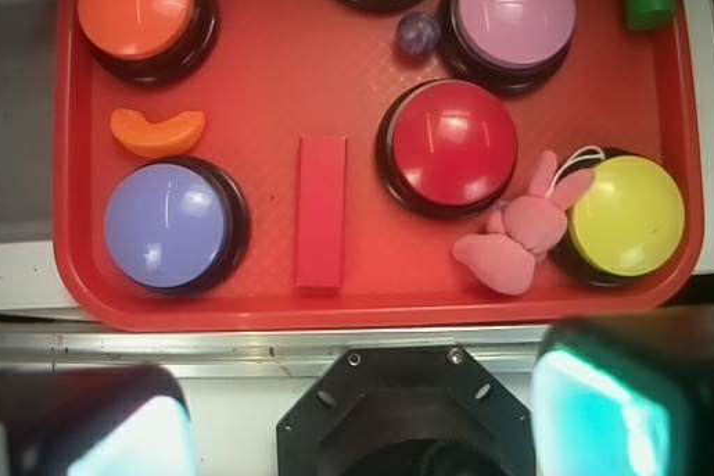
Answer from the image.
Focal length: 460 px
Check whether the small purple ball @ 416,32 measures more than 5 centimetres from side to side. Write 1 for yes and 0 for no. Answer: 0
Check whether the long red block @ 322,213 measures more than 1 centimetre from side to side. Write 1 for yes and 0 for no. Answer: 1
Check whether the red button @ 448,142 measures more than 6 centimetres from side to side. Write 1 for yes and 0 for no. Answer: 1
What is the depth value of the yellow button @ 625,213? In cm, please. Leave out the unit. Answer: 26.0
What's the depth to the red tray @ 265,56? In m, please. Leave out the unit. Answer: 0.293
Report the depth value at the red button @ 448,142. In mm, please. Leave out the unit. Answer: 260
